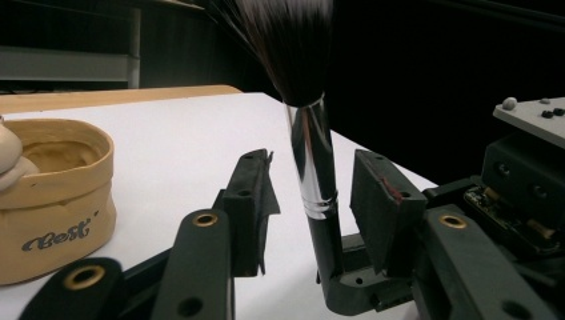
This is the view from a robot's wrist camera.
Prompt: Tell me the distance between the camera and point 128,164.
Response: 11.7 inches

Prompt: Tell me the distance between the camera and the makeup brush at 313,160.
Response: 3.4 inches

Prompt: Tell me the distance between the camera and point 543,218.
Response: 5.5 inches

Prompt: Tell me the distance between the camera and point 61,190.
Response: 6.3 inches

Prompt: Tell me the distance between the camera and point 161,38.
Response: 72.9 inches

Prompt: Tell me the distance between the camera and point 507,180.
Response: 5.9 inches

